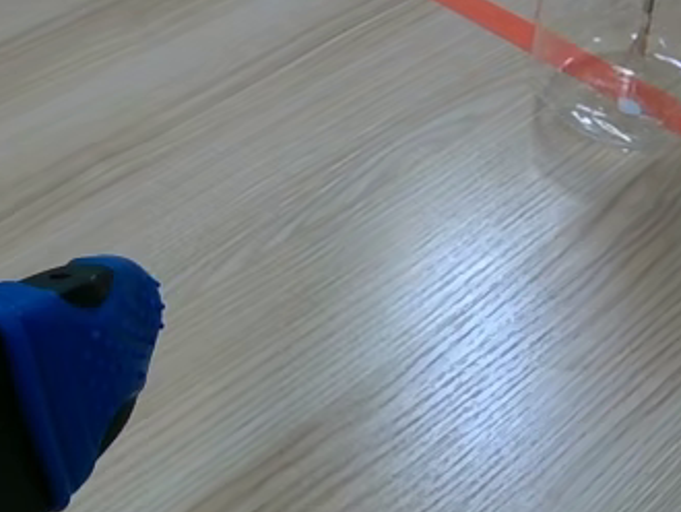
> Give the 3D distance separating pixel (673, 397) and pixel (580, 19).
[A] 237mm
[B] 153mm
[B] 153mm
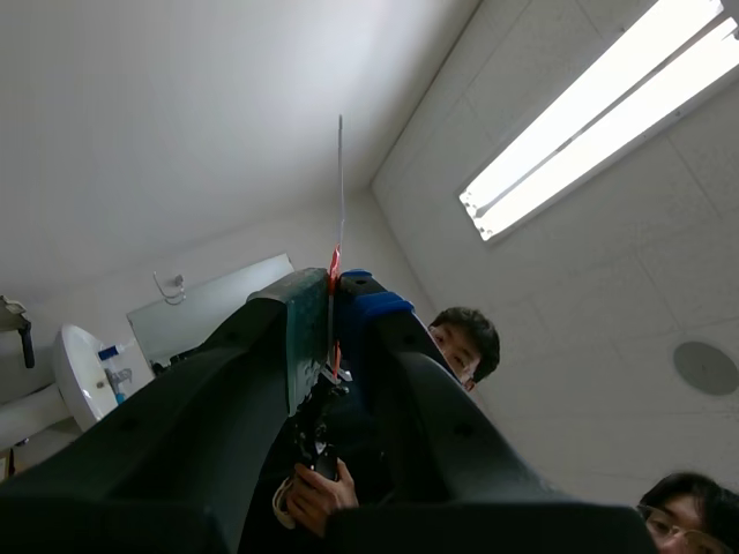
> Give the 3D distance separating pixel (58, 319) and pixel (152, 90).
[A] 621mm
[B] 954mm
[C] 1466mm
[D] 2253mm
[C] 1466mm
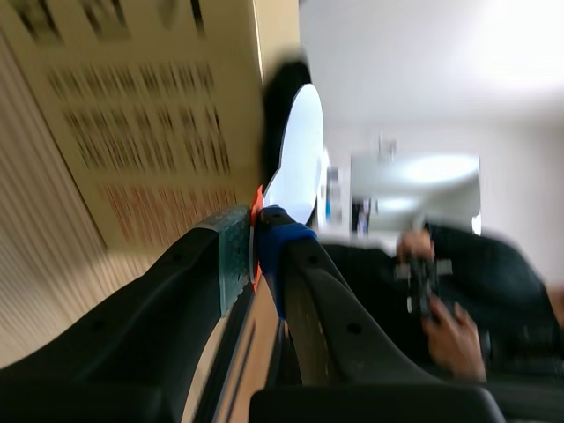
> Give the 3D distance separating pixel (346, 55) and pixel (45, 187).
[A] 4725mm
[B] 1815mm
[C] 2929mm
[B] 1815mm
